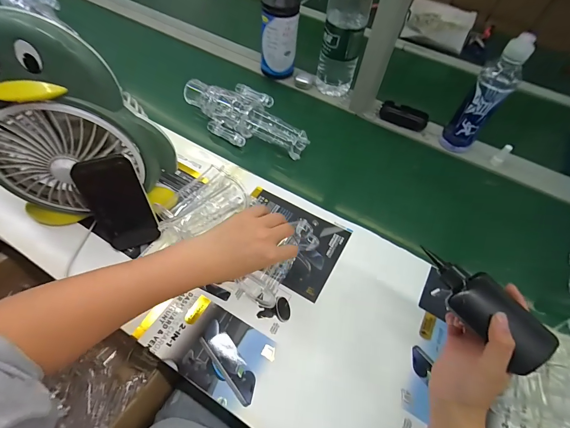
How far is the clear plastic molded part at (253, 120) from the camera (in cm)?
64.3
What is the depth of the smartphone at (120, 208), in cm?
44.0
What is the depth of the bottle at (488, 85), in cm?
60.0
